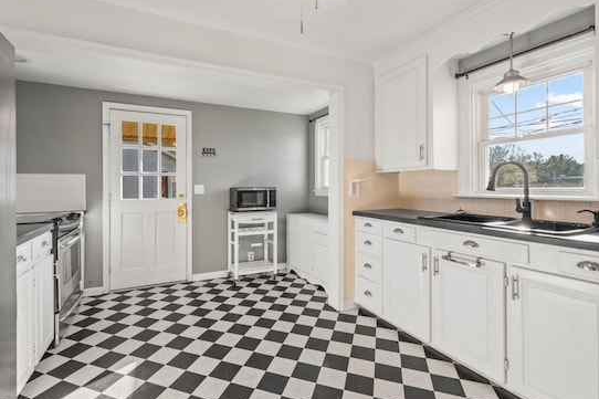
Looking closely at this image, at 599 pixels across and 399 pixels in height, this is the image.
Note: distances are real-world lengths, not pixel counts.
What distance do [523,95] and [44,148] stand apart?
4.36 meters

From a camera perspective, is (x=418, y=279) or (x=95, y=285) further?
(x=95, y=285)

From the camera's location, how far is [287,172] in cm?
438

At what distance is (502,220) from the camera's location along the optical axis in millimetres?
2340

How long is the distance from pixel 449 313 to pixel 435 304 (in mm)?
104

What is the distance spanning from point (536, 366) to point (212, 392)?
171 centimetres

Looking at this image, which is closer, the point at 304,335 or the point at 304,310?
the point at 304,335

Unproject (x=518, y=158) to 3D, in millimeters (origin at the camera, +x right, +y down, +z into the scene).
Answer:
(1682, -321, 2475)

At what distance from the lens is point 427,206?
3.03 metres

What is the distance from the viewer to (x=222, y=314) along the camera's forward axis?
2.83 metres

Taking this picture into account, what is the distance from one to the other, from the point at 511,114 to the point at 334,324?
2.20 meters

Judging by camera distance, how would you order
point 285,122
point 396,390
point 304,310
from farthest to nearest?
point 285,122, point 304,310, point 396,390

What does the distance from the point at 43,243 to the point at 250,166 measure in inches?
98.1

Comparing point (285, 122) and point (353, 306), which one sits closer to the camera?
point (353, 306)

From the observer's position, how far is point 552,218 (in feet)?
7.17

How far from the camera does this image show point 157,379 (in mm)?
1870

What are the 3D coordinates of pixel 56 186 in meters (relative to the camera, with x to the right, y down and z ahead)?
(-2.53, -0.14, 3.08)

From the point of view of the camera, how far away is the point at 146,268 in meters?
3.51

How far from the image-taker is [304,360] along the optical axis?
83.3 inches

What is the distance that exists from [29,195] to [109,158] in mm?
822

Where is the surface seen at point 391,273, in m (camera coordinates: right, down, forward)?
(0.73, 0.59, 2.54)

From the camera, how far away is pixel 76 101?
3.13 m

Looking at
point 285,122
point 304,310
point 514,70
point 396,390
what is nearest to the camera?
point 396,390
